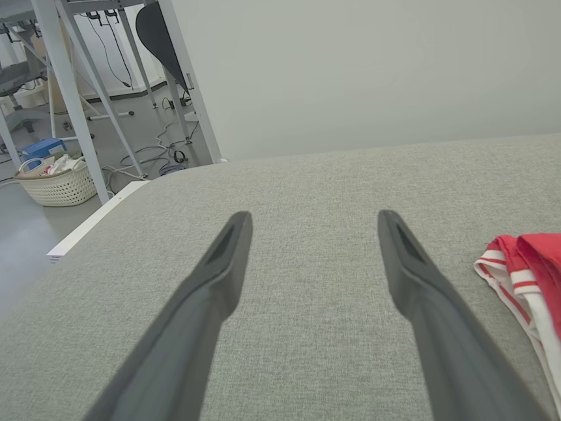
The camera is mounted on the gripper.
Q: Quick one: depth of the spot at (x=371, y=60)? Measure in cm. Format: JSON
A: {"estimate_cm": 59.4}
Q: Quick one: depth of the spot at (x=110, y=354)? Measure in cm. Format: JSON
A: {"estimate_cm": 25.3}
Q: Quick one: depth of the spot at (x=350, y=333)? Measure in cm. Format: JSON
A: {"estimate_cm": 22.0}
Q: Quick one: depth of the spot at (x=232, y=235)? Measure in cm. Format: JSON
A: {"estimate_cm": 9.4}
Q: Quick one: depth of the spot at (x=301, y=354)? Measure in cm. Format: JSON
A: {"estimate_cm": 21.7}
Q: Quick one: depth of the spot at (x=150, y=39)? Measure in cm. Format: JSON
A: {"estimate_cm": 125.3}
